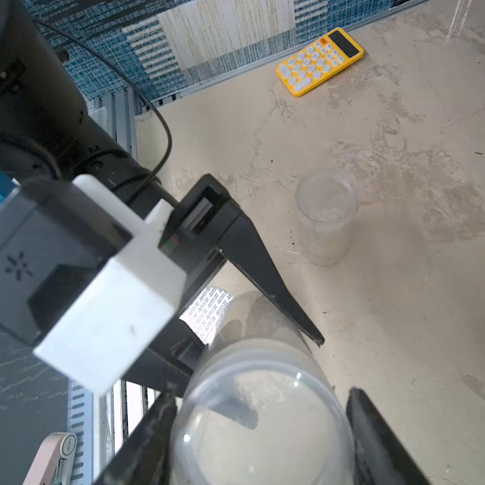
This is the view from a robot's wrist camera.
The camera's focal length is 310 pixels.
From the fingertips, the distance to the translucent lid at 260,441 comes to 1.1 cm.
